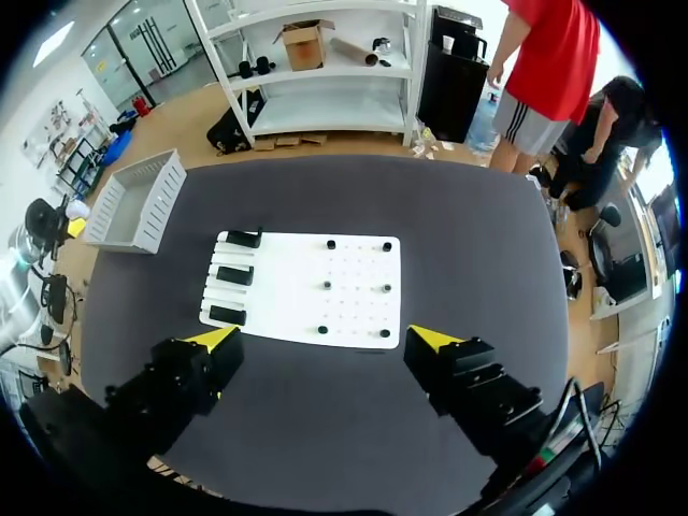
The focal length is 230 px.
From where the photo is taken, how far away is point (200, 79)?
233.0cm

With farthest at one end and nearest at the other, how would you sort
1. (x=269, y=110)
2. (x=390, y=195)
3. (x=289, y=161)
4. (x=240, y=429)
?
1. (x=269, y=110)
2. (x=289, y=161)
3. (x=390, y=195)
4. (x=240, y=429)

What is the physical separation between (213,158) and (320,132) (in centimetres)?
90.7

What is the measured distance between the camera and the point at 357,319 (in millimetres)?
289

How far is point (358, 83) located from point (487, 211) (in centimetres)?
164.1

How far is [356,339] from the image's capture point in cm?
27.9

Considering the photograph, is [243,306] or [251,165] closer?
[243,306]

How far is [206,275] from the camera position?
1.119 ft

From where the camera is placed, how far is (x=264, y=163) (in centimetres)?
42.7

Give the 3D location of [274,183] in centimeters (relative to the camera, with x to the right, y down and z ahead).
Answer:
(-10.4, -12.5, 40.2)

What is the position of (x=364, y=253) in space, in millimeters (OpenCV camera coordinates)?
(49, 4, 324)

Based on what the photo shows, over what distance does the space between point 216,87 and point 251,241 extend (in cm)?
336.7

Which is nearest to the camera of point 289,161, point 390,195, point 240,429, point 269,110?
point 240,429

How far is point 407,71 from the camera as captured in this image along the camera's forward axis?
87.3 centimetres

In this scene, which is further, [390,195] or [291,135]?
[291,135]

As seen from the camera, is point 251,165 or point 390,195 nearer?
point 390,195

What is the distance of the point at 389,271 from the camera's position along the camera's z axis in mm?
310

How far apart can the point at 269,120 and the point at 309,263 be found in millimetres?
1539

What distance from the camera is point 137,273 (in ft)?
1.18

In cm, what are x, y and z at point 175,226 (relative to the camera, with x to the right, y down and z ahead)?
(-32.3, -5.1, 39.4)

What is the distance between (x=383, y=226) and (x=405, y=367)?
0.689 feet

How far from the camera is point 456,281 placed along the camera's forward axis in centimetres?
29.8

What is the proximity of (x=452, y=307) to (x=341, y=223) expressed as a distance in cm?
21.2
